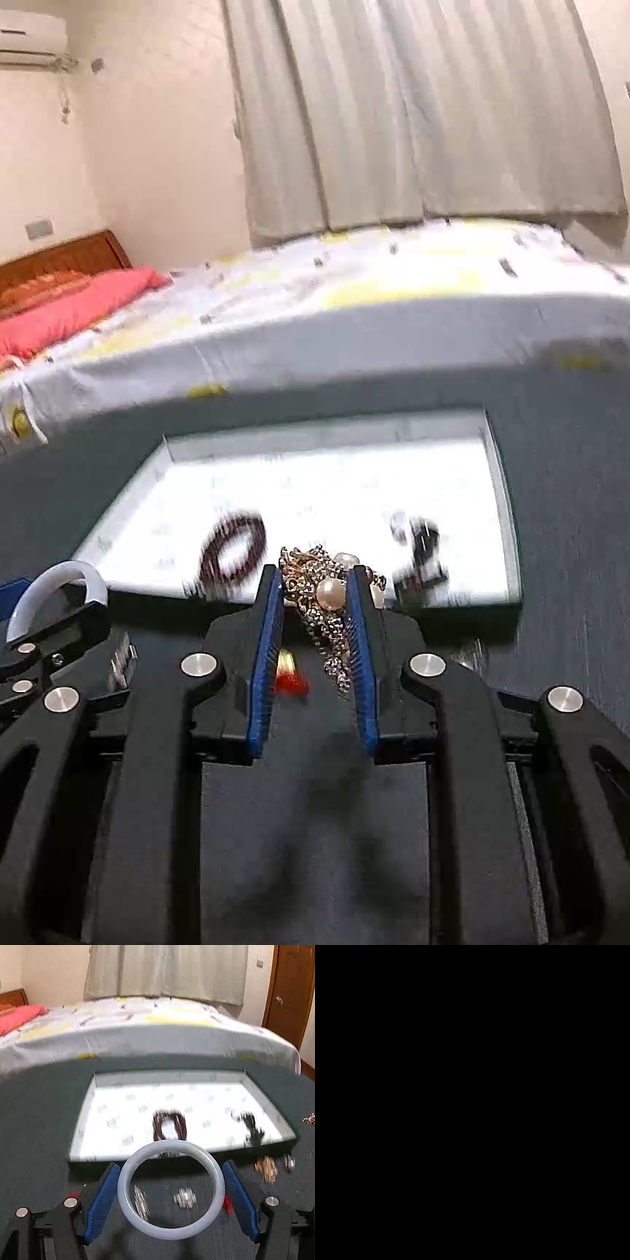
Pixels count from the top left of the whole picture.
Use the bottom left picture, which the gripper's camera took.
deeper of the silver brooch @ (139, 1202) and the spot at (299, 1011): The spot at (299, 1011).
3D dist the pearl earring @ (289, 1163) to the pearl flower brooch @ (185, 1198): 0.162 m.
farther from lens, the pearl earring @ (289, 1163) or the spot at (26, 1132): The spot at (26, 1132).
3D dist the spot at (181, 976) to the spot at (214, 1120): 1.803 m.
